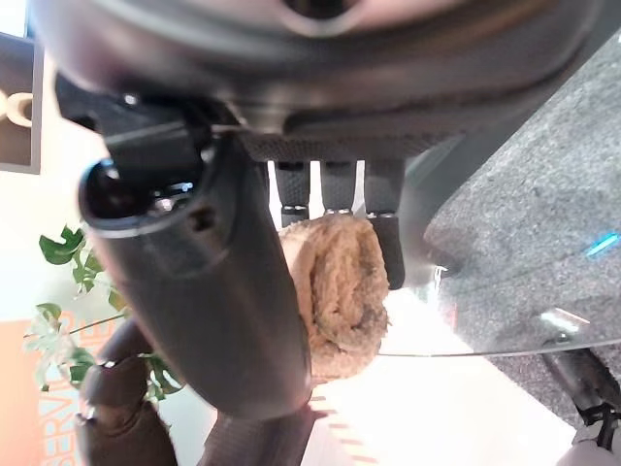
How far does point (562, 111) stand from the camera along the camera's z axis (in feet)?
1.654

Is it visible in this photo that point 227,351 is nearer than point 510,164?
Yes

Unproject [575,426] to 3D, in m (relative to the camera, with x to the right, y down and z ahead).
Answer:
(0.434, 0.301, 0.468)

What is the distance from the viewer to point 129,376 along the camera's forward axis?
184mm

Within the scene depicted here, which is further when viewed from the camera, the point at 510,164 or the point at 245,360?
the point at 510,164

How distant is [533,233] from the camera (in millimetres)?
529

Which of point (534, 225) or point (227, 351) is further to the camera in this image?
point (534, 225)

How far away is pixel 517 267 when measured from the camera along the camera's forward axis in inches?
21.56

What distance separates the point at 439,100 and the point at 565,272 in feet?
2.002

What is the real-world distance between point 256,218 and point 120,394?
0.180m

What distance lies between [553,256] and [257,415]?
0.602 metres

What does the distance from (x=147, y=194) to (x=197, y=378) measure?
49 millimetres

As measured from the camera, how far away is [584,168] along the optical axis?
47.8 cm

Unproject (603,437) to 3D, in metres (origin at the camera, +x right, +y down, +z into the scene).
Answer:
(0.386, 0.257, 0.372)

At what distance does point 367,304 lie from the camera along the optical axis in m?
0.111

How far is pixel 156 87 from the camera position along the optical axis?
0.160 ft

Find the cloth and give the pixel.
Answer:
(340, 282)

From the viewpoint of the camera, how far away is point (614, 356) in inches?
17.12
